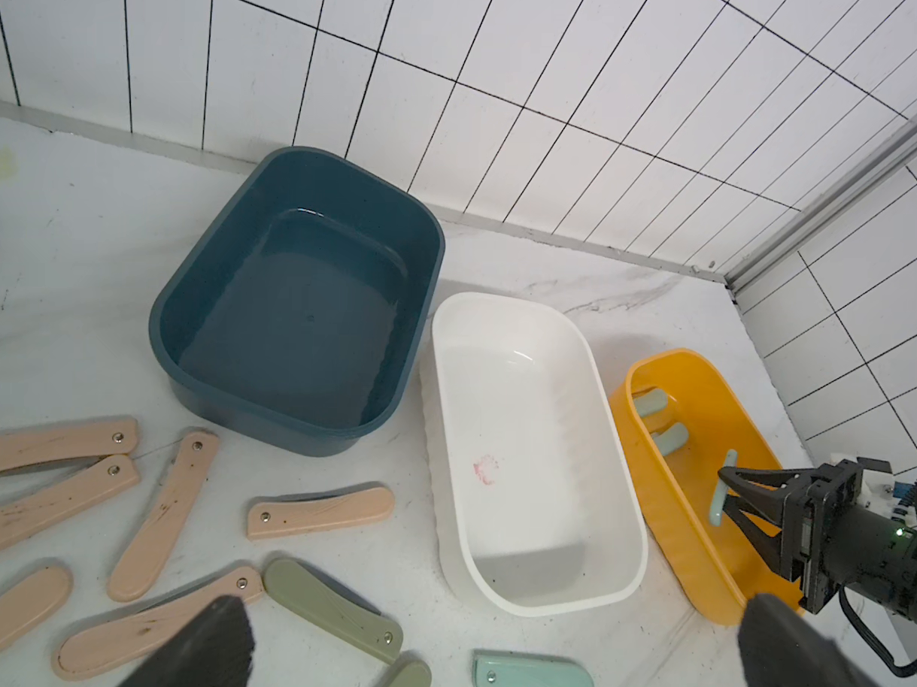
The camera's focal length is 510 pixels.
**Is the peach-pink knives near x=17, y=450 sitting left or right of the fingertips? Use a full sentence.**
Relative to my fingers, the peach-pink knives near x=17, y=450 is on my left.

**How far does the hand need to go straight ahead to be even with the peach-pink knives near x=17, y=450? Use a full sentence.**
The fingertips would draw even with the peach-pink knives near x=17, y=450 after a forward move of 0.167m.

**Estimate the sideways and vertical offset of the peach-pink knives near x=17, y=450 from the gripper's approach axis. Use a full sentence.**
Aligning the claw with the peach-pink knives near x=17, y=450 in the tool frame takes 0.266m left and 0.099m down.

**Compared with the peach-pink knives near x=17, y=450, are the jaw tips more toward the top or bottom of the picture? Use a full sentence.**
The jaw tips are closer to the bottom edge than the peach-pink knives near x=17, y=450.

